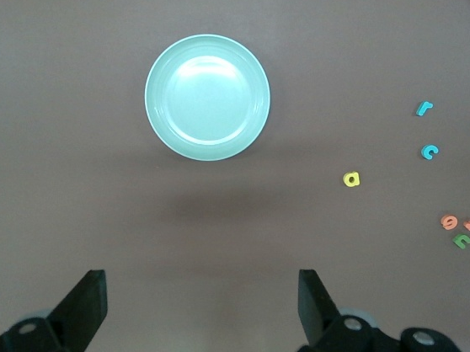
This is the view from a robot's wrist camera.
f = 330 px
Prompt: Determine whether the green plate at pixel x=207, y=98 is within 600 mm of the end-effector fingertips. (Y/N)
Response: Y.

